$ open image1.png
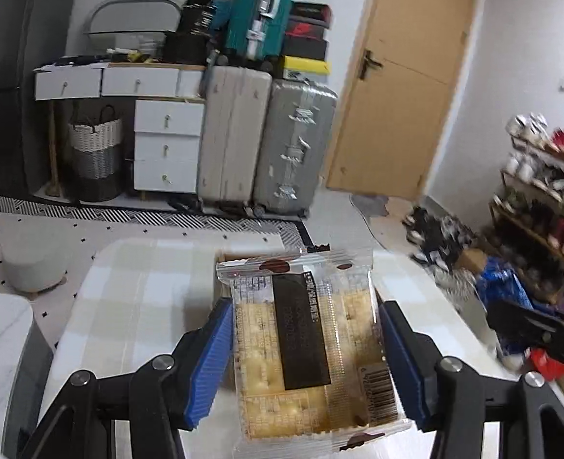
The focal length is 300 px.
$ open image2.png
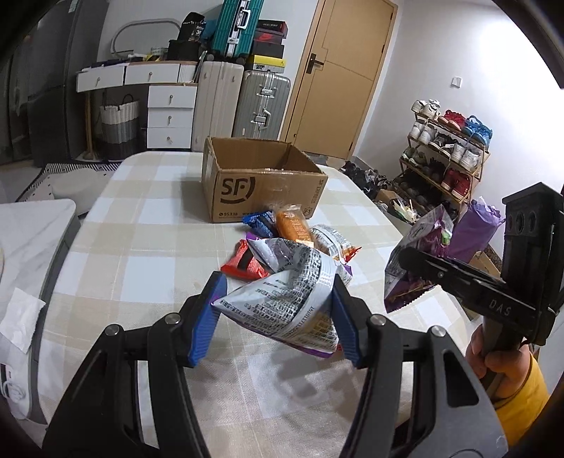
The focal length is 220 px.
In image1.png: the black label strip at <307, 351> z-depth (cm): 11
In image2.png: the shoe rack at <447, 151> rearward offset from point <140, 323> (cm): 97
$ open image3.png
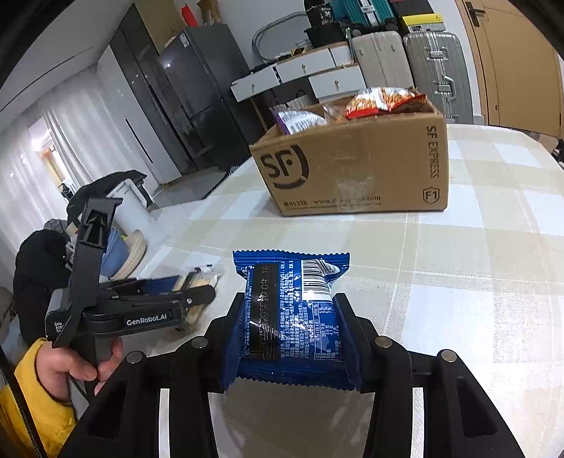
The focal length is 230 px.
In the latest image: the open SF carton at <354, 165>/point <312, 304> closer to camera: point <312, 304>
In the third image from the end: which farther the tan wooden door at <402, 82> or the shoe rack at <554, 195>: tan wooden door
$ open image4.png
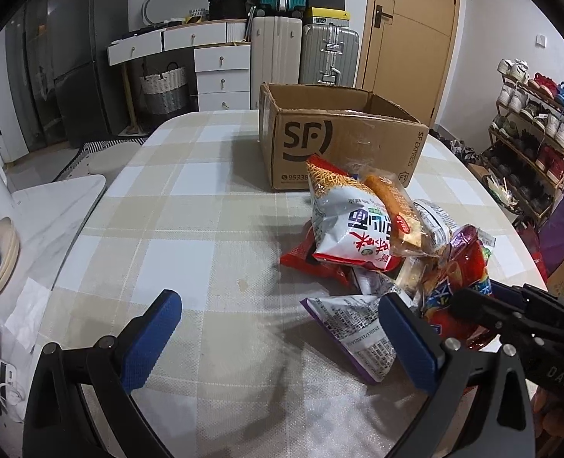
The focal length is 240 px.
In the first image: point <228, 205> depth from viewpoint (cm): 166
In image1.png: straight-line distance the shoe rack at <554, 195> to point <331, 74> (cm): 161
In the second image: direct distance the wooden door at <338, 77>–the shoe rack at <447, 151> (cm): 141
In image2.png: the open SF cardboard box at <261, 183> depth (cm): 35
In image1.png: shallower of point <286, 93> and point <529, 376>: point <529, 376>
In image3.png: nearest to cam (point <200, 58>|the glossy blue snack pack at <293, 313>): glossy blue snack pack at <293, 313>
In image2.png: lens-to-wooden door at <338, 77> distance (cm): 192
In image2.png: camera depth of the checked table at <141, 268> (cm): 26
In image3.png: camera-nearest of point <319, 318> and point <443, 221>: point <319, 318>
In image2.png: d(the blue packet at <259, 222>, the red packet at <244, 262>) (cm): 9
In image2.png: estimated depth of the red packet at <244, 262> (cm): 28
